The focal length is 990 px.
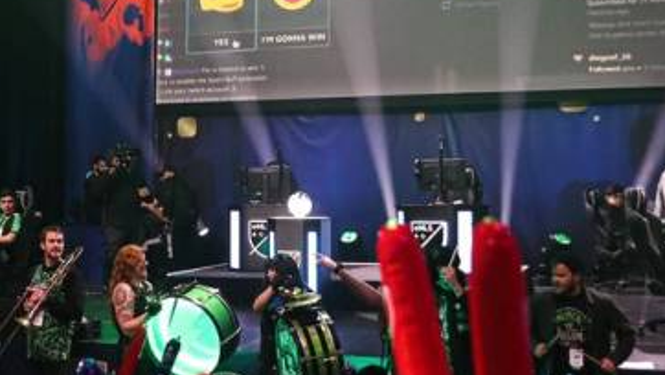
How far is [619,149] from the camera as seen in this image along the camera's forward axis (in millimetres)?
10958

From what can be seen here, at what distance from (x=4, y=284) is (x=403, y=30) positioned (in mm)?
4760

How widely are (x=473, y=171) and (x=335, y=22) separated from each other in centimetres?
215

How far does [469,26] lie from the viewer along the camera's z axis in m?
10.3

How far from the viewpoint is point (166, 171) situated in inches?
437

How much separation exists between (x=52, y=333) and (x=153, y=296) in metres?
0.75

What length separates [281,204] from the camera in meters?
10.4

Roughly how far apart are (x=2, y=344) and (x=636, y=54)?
21.3 feet

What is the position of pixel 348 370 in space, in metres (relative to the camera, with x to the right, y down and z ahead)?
(0.05, 0.65, 3.64)

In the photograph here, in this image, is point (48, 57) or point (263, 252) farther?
point (48, 57)

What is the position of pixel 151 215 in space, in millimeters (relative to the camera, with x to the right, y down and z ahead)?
(-1947, 306, 10598)

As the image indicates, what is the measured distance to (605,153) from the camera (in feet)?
36.2

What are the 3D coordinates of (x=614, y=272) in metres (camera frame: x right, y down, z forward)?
(2.83, 0.85, 10.39)

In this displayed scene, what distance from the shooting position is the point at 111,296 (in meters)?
6.68

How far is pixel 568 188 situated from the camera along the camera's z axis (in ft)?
36.8

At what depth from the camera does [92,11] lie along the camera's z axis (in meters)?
11.8

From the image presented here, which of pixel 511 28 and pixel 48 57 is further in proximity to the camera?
pixel 48 57

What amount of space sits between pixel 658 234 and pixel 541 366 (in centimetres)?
449

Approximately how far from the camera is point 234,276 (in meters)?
9.16

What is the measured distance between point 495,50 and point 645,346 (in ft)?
12.2
